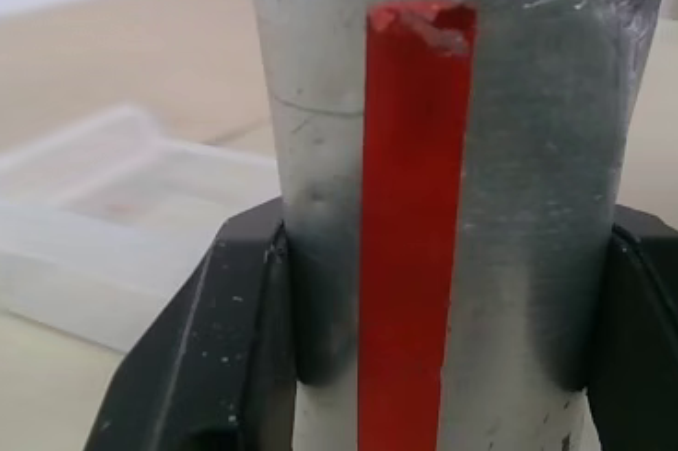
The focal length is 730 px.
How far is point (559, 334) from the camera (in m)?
0.080
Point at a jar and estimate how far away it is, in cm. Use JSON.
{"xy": [446, 231], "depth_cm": 6.7}
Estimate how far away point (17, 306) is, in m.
0.231
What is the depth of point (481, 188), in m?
0.068
